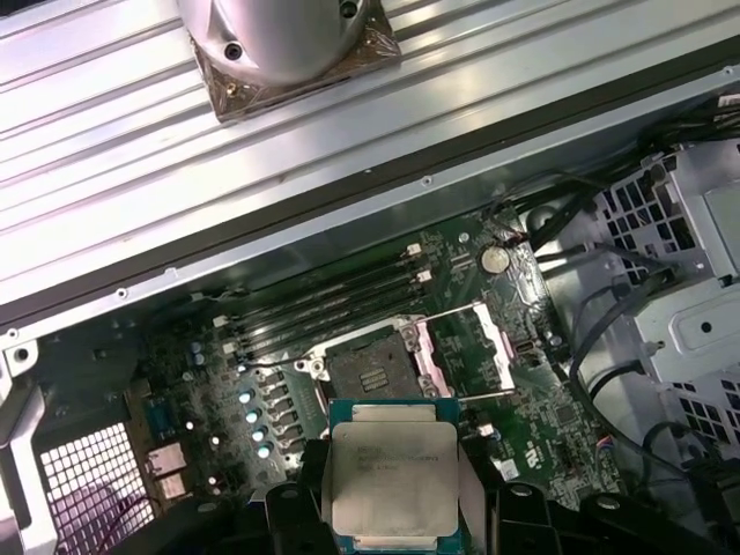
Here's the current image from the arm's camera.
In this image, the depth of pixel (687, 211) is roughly 26 centimeters.
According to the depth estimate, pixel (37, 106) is 38 centimeters from the camera.
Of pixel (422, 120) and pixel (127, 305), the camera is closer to pixel (127, 305).
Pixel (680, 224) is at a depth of 27 centimeters.
